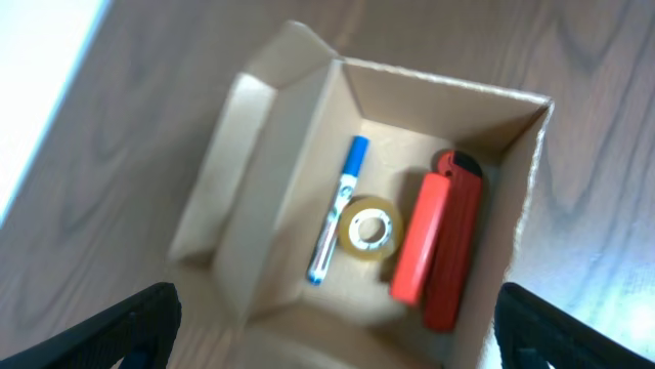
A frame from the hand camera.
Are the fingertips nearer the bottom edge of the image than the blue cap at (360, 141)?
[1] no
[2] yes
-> 2
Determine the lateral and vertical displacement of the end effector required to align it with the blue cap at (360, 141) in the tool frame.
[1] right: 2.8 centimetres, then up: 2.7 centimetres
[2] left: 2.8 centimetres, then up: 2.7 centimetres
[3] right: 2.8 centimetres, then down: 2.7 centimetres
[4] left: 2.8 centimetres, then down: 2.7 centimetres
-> 3
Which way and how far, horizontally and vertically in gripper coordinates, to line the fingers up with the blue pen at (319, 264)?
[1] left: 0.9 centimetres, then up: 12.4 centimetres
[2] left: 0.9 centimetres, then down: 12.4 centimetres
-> 2
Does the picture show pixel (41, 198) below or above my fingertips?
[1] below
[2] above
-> 2
